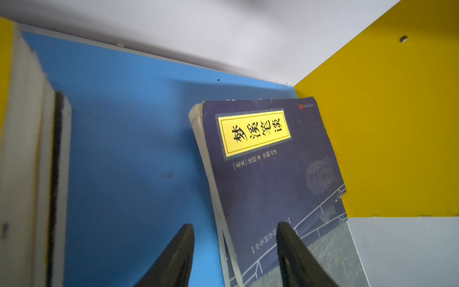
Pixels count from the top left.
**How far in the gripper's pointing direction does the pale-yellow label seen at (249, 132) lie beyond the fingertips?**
0.069 m

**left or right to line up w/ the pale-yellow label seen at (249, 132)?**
right

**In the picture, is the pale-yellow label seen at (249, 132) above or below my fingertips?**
above

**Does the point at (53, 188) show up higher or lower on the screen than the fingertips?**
higher

